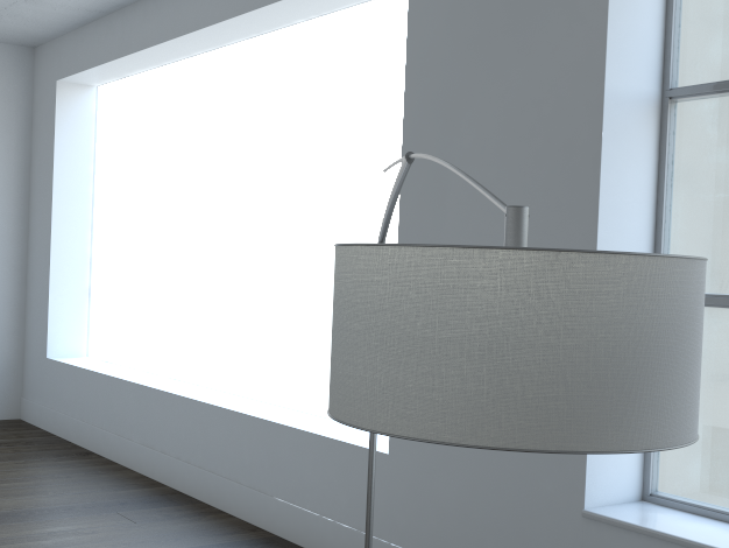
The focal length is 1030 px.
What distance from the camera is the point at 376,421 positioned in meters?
1.10

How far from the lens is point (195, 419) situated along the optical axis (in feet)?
20.6

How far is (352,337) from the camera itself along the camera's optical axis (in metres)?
1.14

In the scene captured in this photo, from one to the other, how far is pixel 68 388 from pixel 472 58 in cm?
492

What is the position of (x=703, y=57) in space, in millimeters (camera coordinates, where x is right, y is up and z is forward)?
(4876, 3105, 15137)

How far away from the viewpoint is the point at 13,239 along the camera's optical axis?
880 centimetres

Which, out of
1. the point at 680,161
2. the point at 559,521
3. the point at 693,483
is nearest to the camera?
the point at 559,521

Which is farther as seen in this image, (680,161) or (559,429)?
(680,161)

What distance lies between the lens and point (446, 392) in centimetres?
105

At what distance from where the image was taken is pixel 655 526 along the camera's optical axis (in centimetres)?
359

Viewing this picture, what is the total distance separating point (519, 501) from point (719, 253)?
1166cm

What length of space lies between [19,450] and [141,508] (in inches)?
78.5

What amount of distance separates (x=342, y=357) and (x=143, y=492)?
5461mm

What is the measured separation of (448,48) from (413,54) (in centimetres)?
24

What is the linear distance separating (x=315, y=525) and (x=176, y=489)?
61.3 inches

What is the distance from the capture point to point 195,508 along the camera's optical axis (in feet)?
19.5

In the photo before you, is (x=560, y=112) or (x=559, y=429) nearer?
(x=559, y=429)

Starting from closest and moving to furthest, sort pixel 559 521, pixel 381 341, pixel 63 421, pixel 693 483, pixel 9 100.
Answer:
pixel 381 341, pixel 559 521, pixel 63 421, pixel 9 100, pixel 693 483

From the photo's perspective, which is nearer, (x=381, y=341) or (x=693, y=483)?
(x=381, y=341)

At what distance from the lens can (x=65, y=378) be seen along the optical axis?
806cm

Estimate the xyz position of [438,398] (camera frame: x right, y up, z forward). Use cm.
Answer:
(7, -13, 105)

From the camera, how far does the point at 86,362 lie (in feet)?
27.0

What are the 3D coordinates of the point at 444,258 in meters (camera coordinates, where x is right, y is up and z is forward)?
(0.08, 0.02, 1.05)
